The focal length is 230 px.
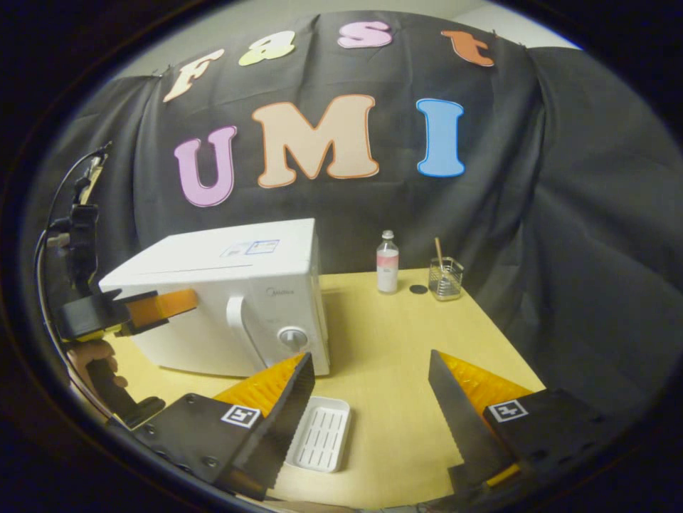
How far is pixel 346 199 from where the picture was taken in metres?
0.66

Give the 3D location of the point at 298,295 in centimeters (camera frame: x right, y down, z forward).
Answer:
(-5.5, 5.5, 28.2)

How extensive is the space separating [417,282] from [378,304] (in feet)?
0.57

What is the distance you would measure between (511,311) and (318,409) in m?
0.88

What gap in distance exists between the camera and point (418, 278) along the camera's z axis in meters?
0.69

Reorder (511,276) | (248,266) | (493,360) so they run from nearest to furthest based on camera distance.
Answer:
(248,266)
(493,360)
(511,276)

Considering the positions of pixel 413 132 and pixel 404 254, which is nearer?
pixel 413 132

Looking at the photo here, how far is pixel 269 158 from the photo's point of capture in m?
0.60

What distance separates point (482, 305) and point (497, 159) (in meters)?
0.64

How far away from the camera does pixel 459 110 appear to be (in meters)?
0.50

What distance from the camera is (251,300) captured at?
0.28 metres

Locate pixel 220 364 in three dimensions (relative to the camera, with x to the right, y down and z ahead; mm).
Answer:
(-231, 220, 334)

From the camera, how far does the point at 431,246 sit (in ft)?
2.31

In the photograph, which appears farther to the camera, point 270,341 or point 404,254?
point 404,254

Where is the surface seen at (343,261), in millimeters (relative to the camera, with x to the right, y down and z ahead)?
(8, 20, 738)

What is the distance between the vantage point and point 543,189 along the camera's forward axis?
0.53 meters

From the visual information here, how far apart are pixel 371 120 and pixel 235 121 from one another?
431 mm

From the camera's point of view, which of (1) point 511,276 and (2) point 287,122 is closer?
(2) point 287,122

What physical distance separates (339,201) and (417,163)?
0.27 metres

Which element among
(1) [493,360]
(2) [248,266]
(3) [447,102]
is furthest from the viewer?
(3) [447,102]

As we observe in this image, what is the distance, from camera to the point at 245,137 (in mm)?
573

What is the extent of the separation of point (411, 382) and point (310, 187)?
2.005ft

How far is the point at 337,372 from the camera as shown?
0.38 metres
